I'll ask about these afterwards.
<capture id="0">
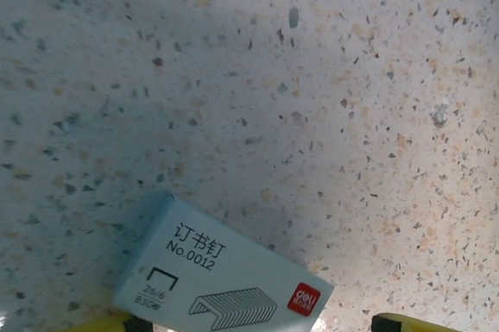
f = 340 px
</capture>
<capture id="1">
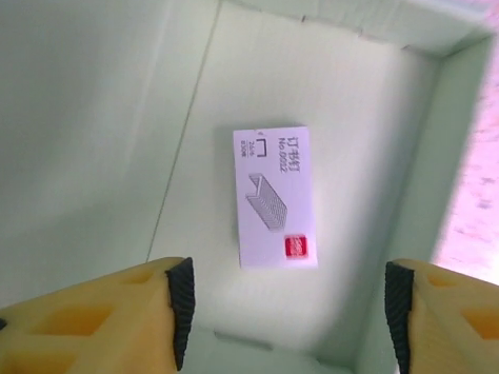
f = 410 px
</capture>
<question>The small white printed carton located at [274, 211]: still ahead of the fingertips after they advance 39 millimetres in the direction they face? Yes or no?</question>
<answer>Yes</answer>
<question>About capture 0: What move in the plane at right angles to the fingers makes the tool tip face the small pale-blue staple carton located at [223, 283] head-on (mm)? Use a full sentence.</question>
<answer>To face the small pale-blue staple carton located at [223, 283] head-on, the hand should translate 10 millimetres to the left and 14 millimetres up.</answer>
